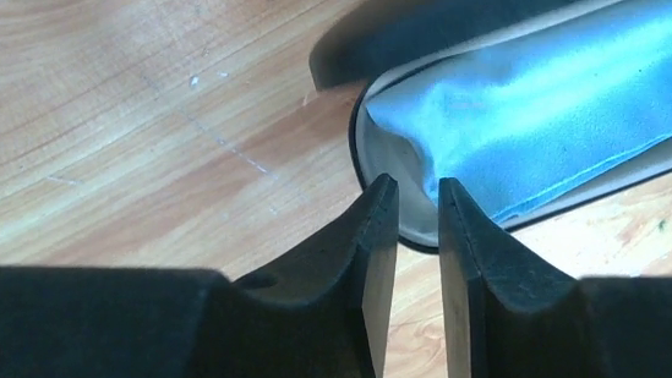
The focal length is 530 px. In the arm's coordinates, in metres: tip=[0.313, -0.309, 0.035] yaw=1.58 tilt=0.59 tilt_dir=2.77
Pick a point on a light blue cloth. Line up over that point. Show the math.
Light blue cloth: at (544, 107)
Going straight down, the gripper lands at: (404, 168)
Gap right in the picture ≈ 0.041 m
Gap up in the picture ≈ 0.019 m
Picture right, in the arm's axes = (cos(yaw), sin(yaw)) = (cos(1.58), sin(1.58)) = (-0.009, 1.000)
Picture up, in the arm's axes = (-sin(yaw), cos(yaw)) = (-1.000, -0.009)
Move = gap right × picture right + gap up × picture up = 0.041 × (-0.009, 1.000) + 0.019 × (-1.000, -0.009) = (-0.019, 0.041) m
Goal = tip + move = (0.313, -0.309) + (-0.019, 0.041) = (0.294, -0.268) m
Distance to move = √((-0.019)² + 0.041²) = 0.045 m
Lined up to begin with (within 0.02 m)? 0.045 ≥ 0.02, so no
